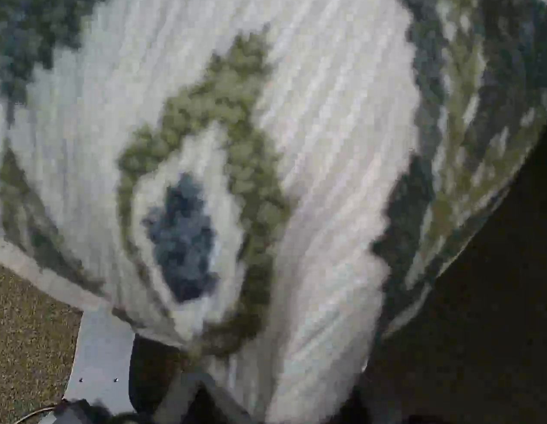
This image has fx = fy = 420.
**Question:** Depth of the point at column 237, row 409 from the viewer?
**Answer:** About 0.085 metres.

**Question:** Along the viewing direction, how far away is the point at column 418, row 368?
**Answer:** About 0.179 metres.

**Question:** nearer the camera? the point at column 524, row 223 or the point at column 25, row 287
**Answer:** The point at column 524, row 223.

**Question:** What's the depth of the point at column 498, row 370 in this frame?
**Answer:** About 0.166 metres.

